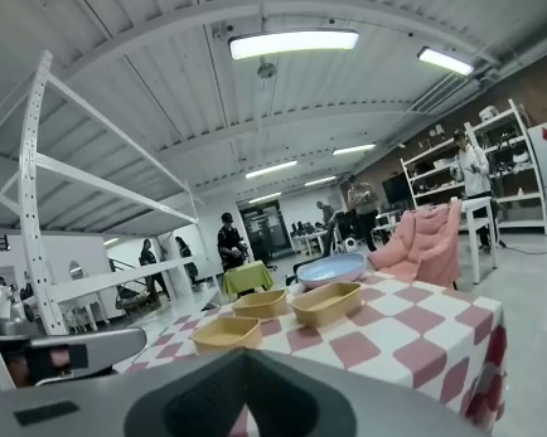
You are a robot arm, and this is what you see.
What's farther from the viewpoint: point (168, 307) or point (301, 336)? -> point (168, 307)
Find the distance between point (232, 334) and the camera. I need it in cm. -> 42 cm
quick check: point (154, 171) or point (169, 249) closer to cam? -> point (154, 171)
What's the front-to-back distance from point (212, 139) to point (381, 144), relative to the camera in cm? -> 218 cm
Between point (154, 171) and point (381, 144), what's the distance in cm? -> 568 cm
